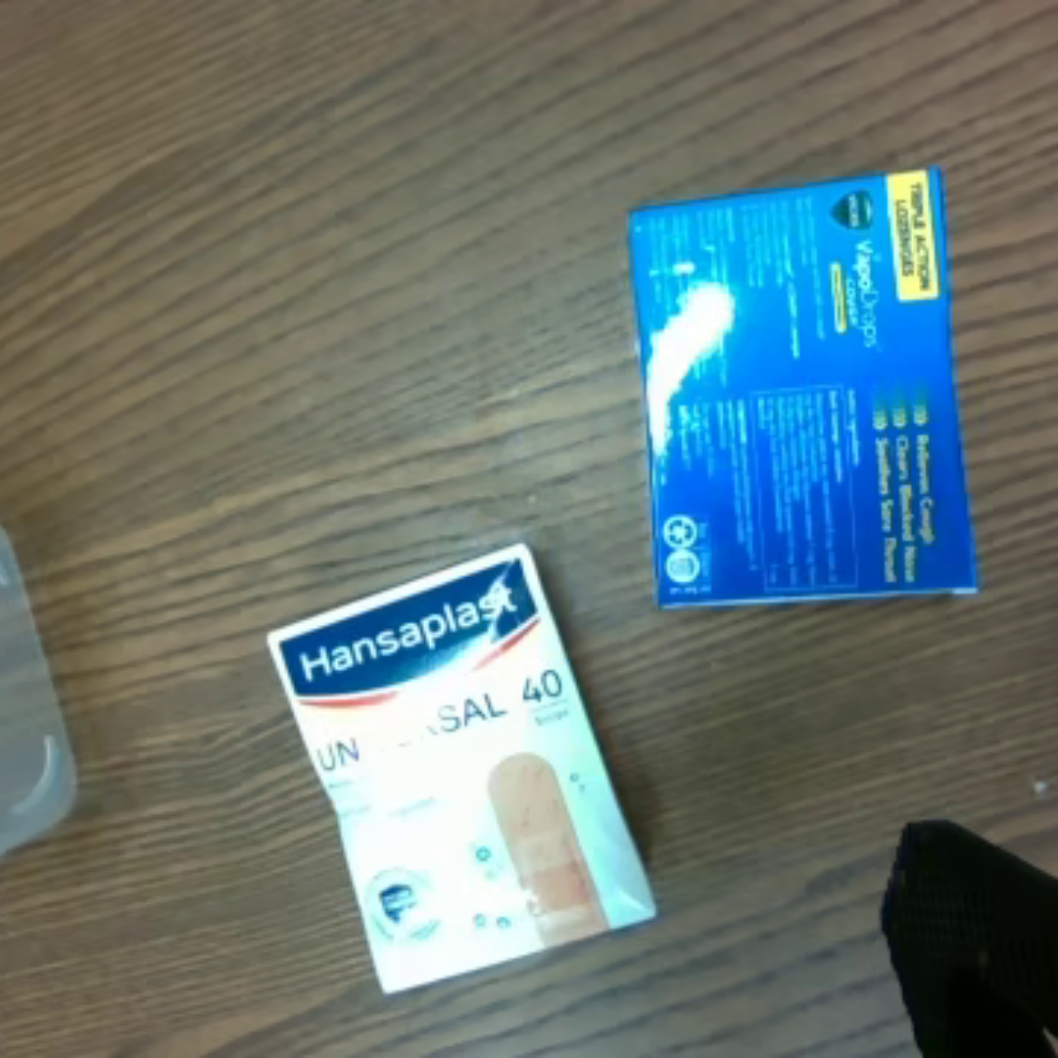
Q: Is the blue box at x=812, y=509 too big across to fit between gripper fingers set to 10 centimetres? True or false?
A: false
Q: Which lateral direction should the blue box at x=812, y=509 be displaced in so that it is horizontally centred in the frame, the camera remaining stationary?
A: left
